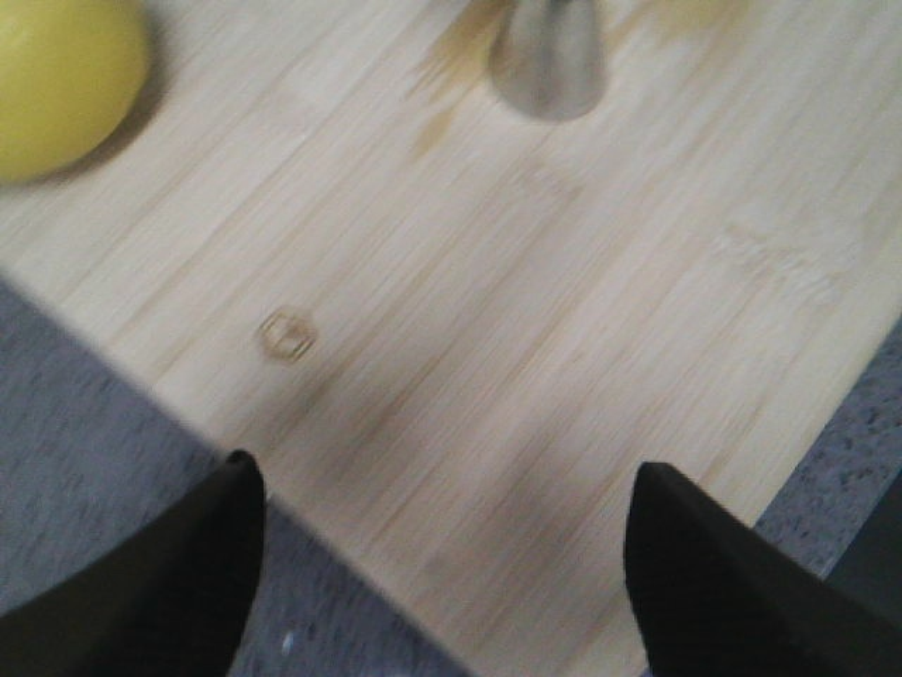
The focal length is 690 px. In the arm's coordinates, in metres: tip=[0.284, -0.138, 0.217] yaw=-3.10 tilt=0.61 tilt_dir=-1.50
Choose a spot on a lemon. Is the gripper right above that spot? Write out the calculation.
Lemon: pixel (73, 55)
Where the gripper would land: (445, 499)
Offset right in the picture ≈ -0.099 m
Offset up in the picture ≈ 0.109 m
Picture right, in the arm's axes = (cos(yaw), sin(yaw)) = (cos(-3.10), sin(-3.10)) = (-0.999, -0.042)
Picture up, in the arm's axes = (-sin(yaw), cos(yaw)) = (0.042, -0.999)
Move = offset right × picture right + offset up × picture up = -0.099 × (-0.999, -0.042) + 0.109 × (0.042, -0.999) = (0.103, -0.105) m
Goal = tip + move = (0.284, -0.138) + (0.103, -0.105) = (0.387, -0.243) m
Distance to move = √(0.103² + (-0.105)²) = 0.147 m
Lined up (within 0.02 m)? 0.147 ≥ 0.02, so no
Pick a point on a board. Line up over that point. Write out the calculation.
Board: pixel (455, 309)
Where the gripper would land: (445, 499)
Offset right in the picture ≈ 0.002 m
Offset up in the picture ≈ 0.056 m
Picture right, in the arm's axes = (cos(yaw), sin(yaw)) = (cos(-3.10), sin(-3.10)) = (-0.999, -0.042)
Picture up, in the arm's axes = (-sin(yaw), cos(yaw)) = (0.042, -0.999)
Move = offset right × picture right + offset up × picture up = 0.002 × (-0.999, -0.042) + 0.056 × (0.042, -0.999) = (0.000, -0.056) m
Goal = tip + move = (0.284, -0.138) + (0.000, -0.056) = (0.284, -0.194) m
Distance to move = √(0.000² + (-0.056)²) = 0.056 m
Lined up before the move (within 0.02 m)? 0.056 ≥ 0.02, so no
